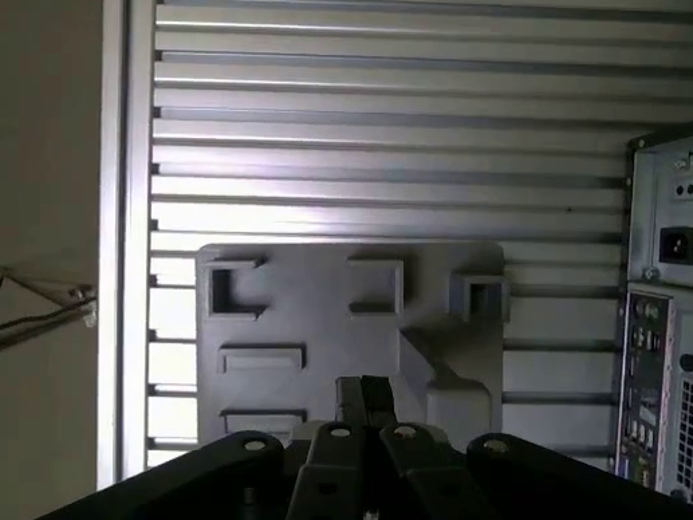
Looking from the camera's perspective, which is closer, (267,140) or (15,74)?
(267,140)

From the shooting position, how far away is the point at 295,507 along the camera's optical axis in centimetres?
8.8

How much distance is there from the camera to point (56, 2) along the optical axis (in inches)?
42.26

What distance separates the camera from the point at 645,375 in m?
0.36

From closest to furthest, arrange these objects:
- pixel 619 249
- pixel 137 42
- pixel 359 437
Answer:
pixel 359 437 < pixel 137 42 < pixel 619 249

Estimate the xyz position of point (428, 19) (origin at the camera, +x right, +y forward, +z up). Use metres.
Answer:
(0.057, 0.369, 0.168)

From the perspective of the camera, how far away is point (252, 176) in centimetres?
37.2

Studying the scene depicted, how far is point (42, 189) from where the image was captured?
109.8cm

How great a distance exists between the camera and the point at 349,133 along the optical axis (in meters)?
0.37

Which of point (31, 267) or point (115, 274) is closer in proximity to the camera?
point (115, 274)

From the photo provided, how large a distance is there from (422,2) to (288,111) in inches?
4.75

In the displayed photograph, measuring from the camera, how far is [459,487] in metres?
0.09

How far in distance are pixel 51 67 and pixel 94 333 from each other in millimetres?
573

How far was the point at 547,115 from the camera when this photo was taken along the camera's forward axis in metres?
0.38

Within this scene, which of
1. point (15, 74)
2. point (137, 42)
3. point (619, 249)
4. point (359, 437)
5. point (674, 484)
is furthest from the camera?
point (15, 74)

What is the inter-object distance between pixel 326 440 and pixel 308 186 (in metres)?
0.27

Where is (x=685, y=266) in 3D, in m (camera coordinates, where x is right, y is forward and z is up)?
(0.215, 0.344, -0.004)

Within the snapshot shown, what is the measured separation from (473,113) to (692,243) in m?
0.16

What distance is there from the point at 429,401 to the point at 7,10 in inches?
50.07

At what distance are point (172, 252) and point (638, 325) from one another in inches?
12.84

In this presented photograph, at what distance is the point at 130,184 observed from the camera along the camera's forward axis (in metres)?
0.37

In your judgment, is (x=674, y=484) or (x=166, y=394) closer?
(x=674, y=484)

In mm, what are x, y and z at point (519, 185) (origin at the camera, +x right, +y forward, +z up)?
(122, 381, 53)
